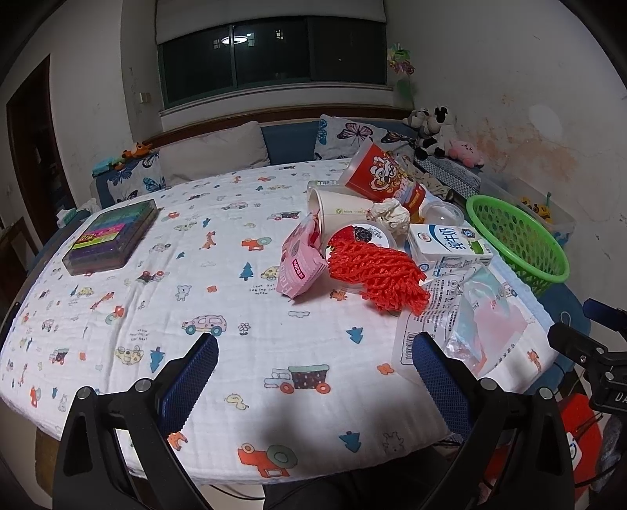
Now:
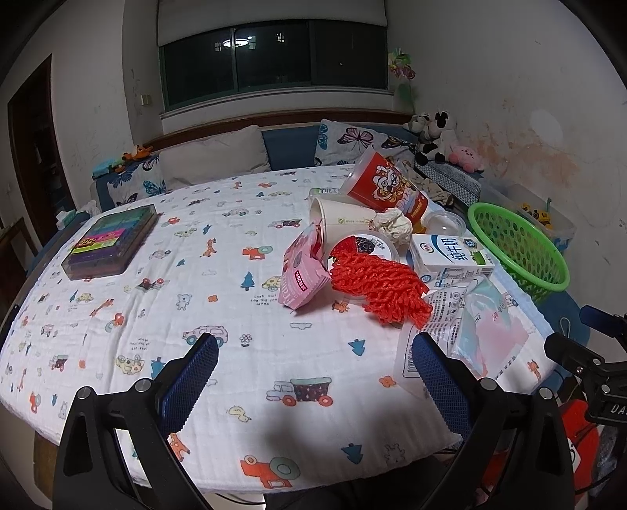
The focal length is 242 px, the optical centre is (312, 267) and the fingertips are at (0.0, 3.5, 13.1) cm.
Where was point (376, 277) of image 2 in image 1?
[372, 264]
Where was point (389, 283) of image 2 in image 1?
[386, 270]
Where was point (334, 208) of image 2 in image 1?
[332, 198]
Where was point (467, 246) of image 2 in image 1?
[465, 236]
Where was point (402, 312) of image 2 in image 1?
[400, 299]
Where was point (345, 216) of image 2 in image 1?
[343, 207]
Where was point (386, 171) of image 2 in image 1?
[384, 162]
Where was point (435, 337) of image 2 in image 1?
[433, 324]
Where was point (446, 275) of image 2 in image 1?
[444, 264]
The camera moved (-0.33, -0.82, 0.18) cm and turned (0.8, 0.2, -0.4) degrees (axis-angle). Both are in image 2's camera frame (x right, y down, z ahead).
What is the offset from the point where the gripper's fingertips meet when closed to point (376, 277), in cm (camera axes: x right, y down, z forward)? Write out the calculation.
Match in image 1: (372, 264)
Lens distortion: small
Corrected for the turn = (372, 264) rotated by (-0.8, -0.2, 0.4) degrees = (371, 268)
Disparity in y = 268 − 277 = -9 px, too small to triangulate
Estimated depth ≈ 20.7 cm
Right of the camera = (x − centre x) × depth / focal length = (376 − 312) × 20.7 / 242 = 5.5 cm
Down from the camera = (y − centre y) × depth / focal length = (277 − 267) × 20.7 / 242 = 0.9 cm
From the fingertips = (right, down, depth) − fingertips = (5.5, 0.9, 20.7) − (0.0, 3.5, 13.1) = (5.5, -2.6, 7.6) cm
Is that point where the fingertips would close? no
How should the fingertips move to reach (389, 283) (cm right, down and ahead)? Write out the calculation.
Match in image 1: (386, 270)
Lens distortion: small
Corrected for the turn = (386, 270) rotated by (-0.8, -0.2, 0.4) degrees = (385, 274)
Disparity in y = 274 − 283 = -9 px, too small to triangulate
Estimated depth ≈ 20.0 cm
Right of the camera ≈ 6.6 cm
Down from the camera ≈ 1.5 cm
From the fingertips = (right, down, depth) − fingertips = (6.6, 1.5, 20.0) − (0.0, 3.5, 13.1) = (6.6, -2.0, 6.9) cm
Is that point where the fingertips would close? no
